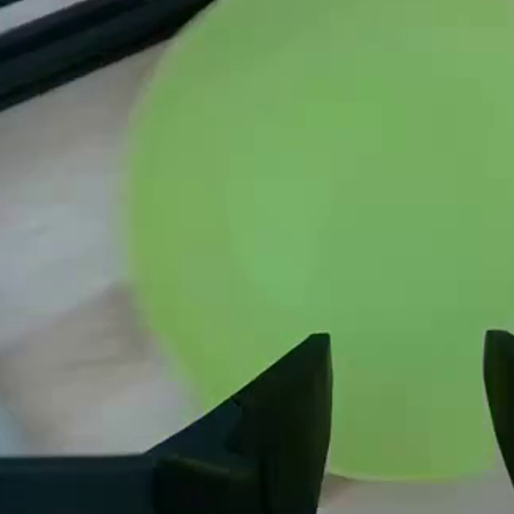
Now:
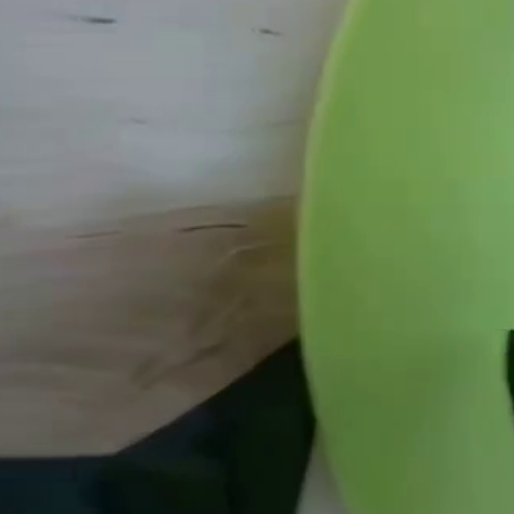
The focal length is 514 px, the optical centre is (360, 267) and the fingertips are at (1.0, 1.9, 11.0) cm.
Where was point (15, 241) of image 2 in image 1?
[44, 320]
